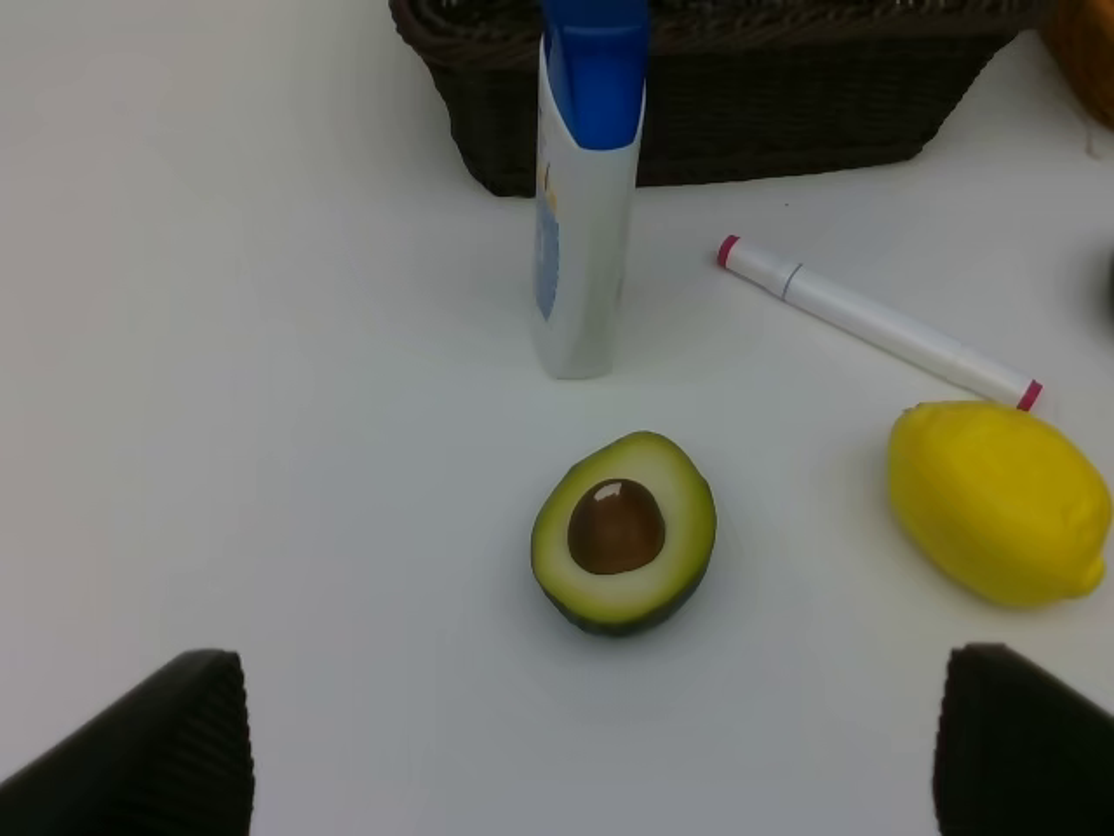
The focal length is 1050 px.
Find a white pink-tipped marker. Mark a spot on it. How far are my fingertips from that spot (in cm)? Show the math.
Where the fingertips would meet: pixel (595, 682), depth: about 12.4 cm
White pink-tipped marker: pixel (874, 321), depth: about 48.7 cm
Ahead = object depth - fingertip depth = 48.7 - 12.4 = 36.3 cm
Right of the fingertips: about 13.8 cm
Down from the fingertips: about -7.8 cm
Distance = sqrt(ahead^2 + right^2 + down^2) = sqrt(36.3^2 + 13.8^2 + (-7.8)^2) = 39.6 cm
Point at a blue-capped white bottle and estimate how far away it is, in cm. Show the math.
Position in the image: (585, 182)
Opposite edges: (536, 186), (633, 191)
Size in pixels = sqrt((633 - 536)^2 + (191 - 186)^2) = 97 px
Actual size: about 3.7 cm
Distance = focal length * actual size / size in pixels = 1050 * 3.7 / 97 = 40.1 cm
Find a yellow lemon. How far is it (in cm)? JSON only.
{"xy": [998, 500], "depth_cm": 37.6}
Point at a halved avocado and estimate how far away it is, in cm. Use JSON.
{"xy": [624, 533], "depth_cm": 37.8}
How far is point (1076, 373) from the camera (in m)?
0.48
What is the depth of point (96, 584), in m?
0.40
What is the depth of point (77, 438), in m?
0.44
